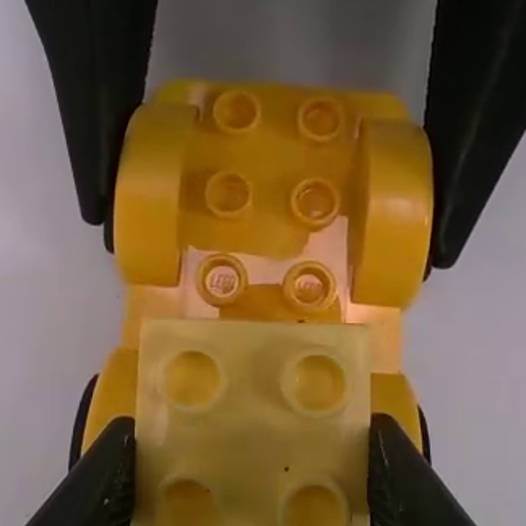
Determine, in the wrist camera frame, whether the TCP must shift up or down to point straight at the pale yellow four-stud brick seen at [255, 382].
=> up
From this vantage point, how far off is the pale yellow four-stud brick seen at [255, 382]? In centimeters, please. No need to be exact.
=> approximately 9 centimeters
